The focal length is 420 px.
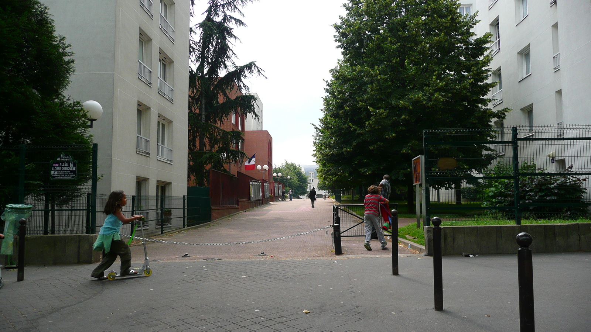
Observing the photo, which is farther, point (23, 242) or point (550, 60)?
point (550, 60)

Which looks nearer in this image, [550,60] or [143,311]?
[143,311]

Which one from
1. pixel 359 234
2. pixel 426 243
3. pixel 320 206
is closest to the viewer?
pixel 426 243

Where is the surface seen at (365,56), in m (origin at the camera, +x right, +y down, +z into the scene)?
(3.87, -6.10, 23.16)

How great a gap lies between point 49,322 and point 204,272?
3.21 meters

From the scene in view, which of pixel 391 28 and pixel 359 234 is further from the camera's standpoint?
pixel 391 28

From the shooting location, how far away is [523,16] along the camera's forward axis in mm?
22938

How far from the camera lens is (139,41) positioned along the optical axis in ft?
57.3

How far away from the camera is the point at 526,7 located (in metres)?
22.8

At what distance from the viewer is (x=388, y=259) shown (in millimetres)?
8727

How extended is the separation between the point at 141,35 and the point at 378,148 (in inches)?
490

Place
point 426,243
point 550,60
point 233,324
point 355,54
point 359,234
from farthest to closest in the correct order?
point 355,54
point 550,60
point 359,234
point 426,243
point 233,324

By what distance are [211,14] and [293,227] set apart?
1642cm

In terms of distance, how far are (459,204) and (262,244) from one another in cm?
587

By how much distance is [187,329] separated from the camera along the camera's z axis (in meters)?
4.42

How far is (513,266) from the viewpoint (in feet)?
24.8

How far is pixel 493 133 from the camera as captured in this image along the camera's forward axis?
1973 cm

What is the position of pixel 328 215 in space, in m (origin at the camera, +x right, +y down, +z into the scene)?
(2.00, 2.99, 24.95)

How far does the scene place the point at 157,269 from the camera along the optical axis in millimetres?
8148

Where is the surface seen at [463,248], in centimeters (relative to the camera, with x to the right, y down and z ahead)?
(361, 178, 897)

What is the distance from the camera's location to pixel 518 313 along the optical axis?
4.82 meters

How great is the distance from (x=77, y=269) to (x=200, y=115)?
20.1 meters

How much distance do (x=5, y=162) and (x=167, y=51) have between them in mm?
11845
